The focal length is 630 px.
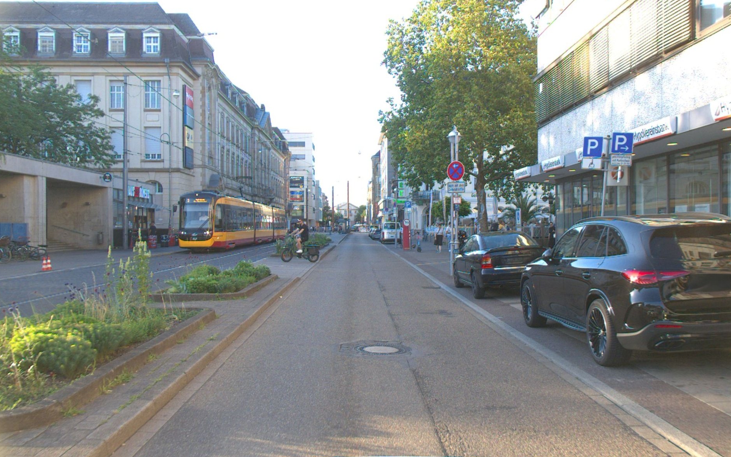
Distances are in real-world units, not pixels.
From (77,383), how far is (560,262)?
6.33m

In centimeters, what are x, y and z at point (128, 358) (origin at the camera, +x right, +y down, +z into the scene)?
(-237, 124, 630)

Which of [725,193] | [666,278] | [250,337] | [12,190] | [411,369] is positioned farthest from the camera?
[12,190]

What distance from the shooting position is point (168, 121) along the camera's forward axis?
62.5m

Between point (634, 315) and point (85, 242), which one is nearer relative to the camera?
point (634, 315)

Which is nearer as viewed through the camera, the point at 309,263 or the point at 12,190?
the point at 309,263

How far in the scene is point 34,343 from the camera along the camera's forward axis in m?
5.65

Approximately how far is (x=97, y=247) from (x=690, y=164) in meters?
36.7

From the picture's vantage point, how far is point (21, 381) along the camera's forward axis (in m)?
5.35

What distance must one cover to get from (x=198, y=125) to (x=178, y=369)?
65.0m

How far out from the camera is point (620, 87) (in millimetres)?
16453

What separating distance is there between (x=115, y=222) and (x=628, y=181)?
35.4 metres

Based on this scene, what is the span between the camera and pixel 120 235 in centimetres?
4273

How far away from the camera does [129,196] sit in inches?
1784

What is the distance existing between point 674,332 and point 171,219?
60622 millimetres

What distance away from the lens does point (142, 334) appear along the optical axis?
291 inches

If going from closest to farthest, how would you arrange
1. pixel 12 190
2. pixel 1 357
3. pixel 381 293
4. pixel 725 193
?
pixel 1 357
pixel 725 193
pixel 381 293
pixel 12 190

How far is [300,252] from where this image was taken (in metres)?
27.4

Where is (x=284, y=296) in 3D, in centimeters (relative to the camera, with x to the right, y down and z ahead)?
(-181, 145, 1401)

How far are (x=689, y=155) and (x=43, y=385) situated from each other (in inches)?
592

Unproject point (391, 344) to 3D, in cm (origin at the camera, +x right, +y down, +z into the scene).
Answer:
(35, 150, 850)

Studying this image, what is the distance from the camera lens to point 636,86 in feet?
50.8

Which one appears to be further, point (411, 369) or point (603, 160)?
point (603, 160)
